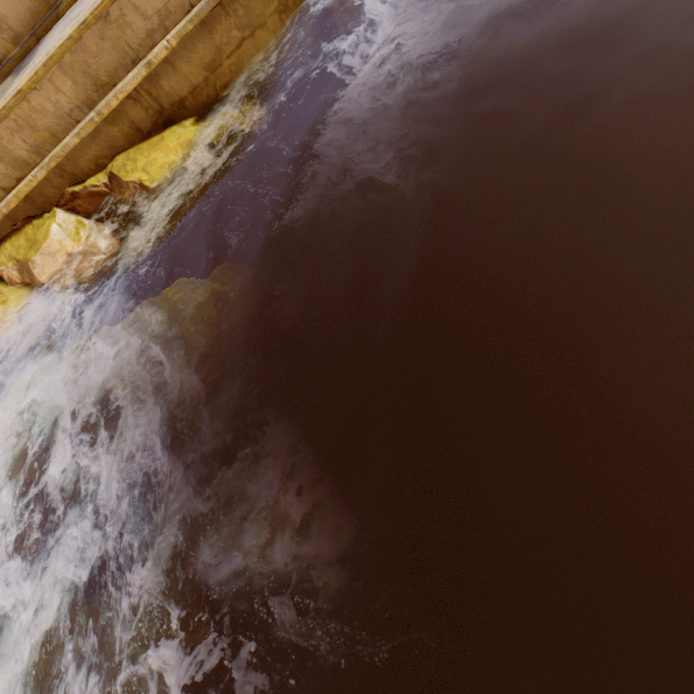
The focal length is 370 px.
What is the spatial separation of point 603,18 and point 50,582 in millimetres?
8254

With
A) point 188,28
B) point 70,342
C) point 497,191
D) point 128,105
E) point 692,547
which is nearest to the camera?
point 692,547

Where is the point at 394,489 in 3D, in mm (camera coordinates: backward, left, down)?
(-2969, -380, 1143)

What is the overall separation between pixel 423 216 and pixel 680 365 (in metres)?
2.58

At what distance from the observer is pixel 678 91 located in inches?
132

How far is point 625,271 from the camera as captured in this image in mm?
2907

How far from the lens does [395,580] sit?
106 inches

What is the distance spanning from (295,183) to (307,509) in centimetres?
445

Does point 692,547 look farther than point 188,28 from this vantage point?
No

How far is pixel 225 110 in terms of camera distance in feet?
19.1

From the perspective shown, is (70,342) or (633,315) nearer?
(633,315)

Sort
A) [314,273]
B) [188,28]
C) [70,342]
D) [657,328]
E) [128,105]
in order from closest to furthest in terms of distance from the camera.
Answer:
[657,328]
[314,273]
[188,28]
[128,105]
[70,342]

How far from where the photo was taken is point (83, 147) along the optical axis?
5524 mm

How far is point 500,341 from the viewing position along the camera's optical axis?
10.2ft

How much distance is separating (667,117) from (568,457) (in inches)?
121

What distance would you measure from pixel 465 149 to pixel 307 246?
6.86ft

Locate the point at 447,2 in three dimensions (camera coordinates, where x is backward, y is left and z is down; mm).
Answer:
(-5614, -1454, -5008)

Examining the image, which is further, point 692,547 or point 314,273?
point 314,273

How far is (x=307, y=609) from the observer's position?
2701 mm

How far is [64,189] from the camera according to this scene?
5.79 m

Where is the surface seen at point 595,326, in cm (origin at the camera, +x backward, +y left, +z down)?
(-283, -185, -15)

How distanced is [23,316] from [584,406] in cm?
783

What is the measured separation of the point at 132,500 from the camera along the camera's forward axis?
3886mm
